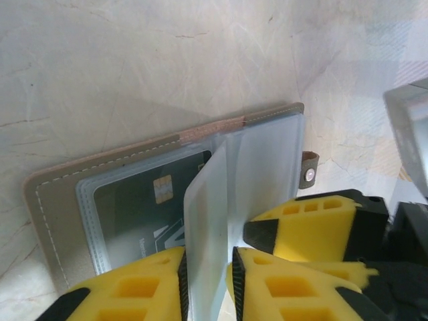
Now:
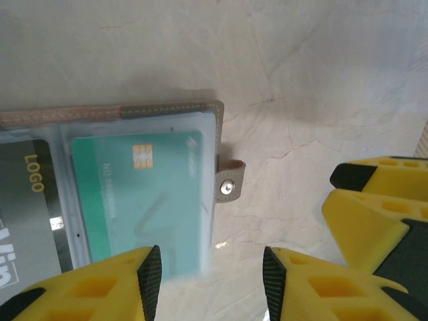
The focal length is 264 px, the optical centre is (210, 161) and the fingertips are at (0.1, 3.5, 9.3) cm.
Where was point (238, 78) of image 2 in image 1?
[278, 95]
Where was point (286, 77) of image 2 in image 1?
[313, 97]
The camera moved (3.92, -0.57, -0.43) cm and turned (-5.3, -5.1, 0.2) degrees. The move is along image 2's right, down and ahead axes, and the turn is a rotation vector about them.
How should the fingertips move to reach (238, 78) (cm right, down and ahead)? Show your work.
Match in image 1: (278, 95)
Lens distortion: small
With the camera's turn undone = (278, 95) rotated by (5.3, 5.1, -0.2) degrees = (306, 66)
Shift in x = 306 − 238 = 68 px
Pixels from centre = 306 − 210 = 96 px
Depth = (focal length × move right − pixels from centre × move ahead) / shift = (264 × 3.92 − 96 × (-0.43)) / 68 = (1034.88 − (-41.28)) / 68 = 1076.16 / 68 = 15.8 cm
Right of the camera = (x − centre x) × depth / focal length = (238 − 210) × 15.8 / 264 = 1.7 cm
Down from the camera = (y − centre y) × depth / focal length = (78 − 161) × 15.8 / 264 = -5.0 cm
From the fingertips = (right, down, depth) − fingertips = (1.7, -5.0, 15.8) − (0.1, 3.5, 9.3) = (1.6, -8.5, 6.5) cm
Is that point where the fingertips would close? no
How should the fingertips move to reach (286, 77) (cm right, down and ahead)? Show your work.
Match in image 1: (313, 97)
Lens distortion: small
With the camera's turn undone = (313, 97) rotated by (5.3, 5.1, -0.2) degrees = (344, 67)
Shift in x = 344 − 286 = 58 px
Pixels from centre = 344 − 210 = 134 px
Depth = (focal length × move right − pixels from centre × move ahead) / shift = (264 × 3.92 − 134 × (-0.43)) / 58 = (1034.88 − (-57.62)) / 58 = 1092.5 / 58 = 18.8 cm
Right of the camera = (x − centre x) × depth / focal length = (286 − 210) × 18.8 / 264 = 5.4 cm
Down from the camera = (y − centre y) × depth / focal length = (77 − 161) × 18.8 / 264 = -6.0 cm
From the fingertips = (right, down, depth) − fingertips = (5.4, -6.0, 18.8) − (0.1, 3.5, 9.3) = (5.3, -9.5, 9.5) cm
Is that point where the fingertips would close? no
